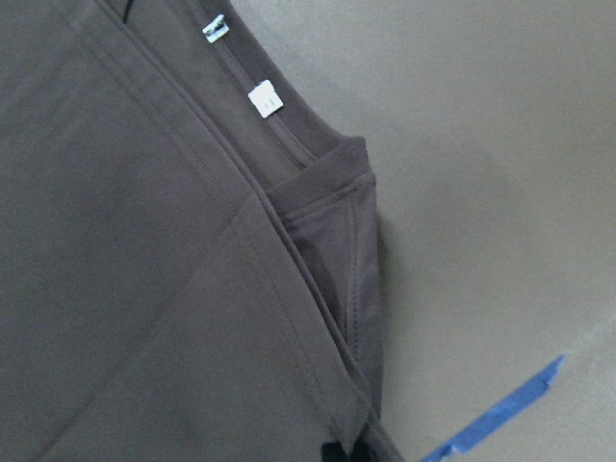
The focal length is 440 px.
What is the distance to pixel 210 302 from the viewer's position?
0.745 ft

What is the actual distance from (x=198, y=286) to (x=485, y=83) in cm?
18.3

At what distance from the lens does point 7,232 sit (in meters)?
0.254

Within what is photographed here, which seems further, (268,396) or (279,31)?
(279,31)

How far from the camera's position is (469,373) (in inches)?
9.03

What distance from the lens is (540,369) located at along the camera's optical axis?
225 mm

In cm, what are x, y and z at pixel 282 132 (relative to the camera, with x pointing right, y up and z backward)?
(-1.3, 4.9, -22.5)

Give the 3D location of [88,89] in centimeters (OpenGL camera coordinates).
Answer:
(-12.5, 7.9, -25.1)

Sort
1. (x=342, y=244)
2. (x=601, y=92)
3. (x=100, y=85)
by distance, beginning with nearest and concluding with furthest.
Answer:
(x=342, y=244)
(x=601, y=92)
(x=100, y=85)

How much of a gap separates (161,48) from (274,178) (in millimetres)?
102

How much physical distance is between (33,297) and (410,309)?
0.689 ft

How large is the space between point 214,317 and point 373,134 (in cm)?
12.7

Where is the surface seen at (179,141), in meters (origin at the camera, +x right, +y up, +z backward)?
(-0.069, 0.047, -0.238)

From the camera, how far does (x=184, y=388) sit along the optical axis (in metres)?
0.228

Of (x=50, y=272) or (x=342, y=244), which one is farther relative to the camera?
(x=50, y=272)

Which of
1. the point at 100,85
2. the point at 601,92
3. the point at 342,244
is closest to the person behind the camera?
the point at 342,244

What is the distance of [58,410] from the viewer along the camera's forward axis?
0.798 ft

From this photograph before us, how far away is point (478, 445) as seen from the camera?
22.7 centimetres

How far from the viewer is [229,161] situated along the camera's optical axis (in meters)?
0.229

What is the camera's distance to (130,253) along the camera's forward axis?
0.245m

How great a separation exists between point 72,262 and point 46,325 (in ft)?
0.126
